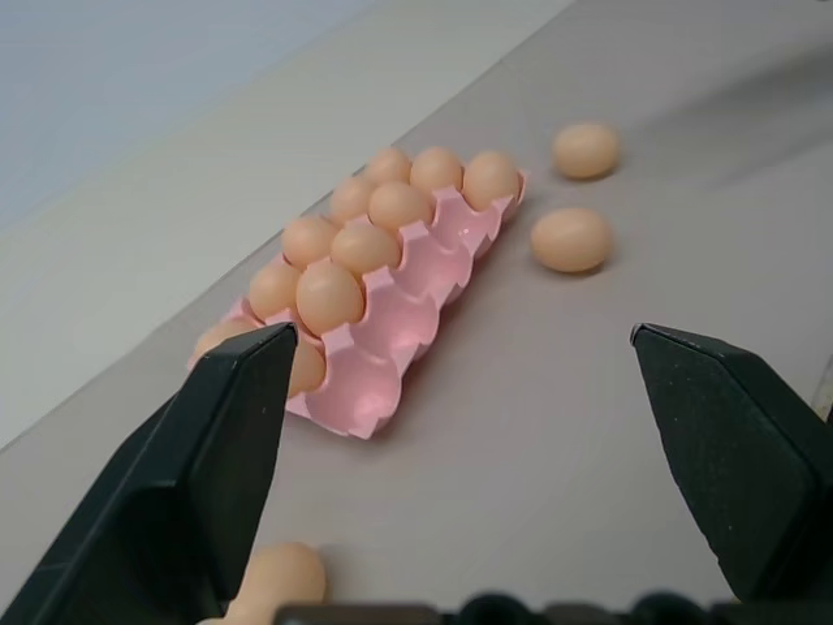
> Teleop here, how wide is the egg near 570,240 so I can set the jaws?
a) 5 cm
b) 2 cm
a
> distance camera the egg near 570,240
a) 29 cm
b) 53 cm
a
